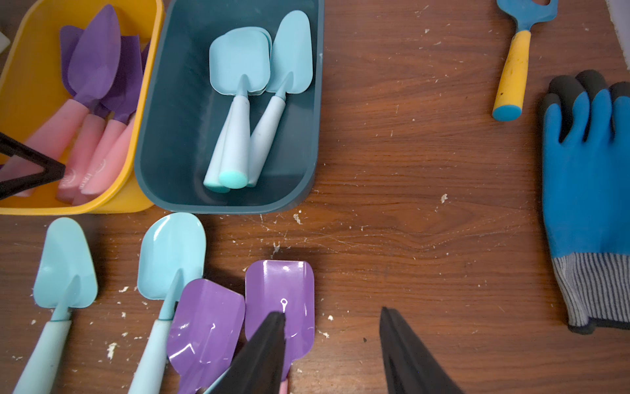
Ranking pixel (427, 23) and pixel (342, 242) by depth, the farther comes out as pixel (427, 23).
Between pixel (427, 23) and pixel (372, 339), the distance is 37 centimeters.
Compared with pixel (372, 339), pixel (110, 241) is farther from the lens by 4 centimeters.
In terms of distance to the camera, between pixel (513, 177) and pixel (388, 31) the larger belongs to pixel (388, 31).
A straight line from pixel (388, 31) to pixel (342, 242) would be 27 centimeters long.
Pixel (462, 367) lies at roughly 21 centimeters from the camera.
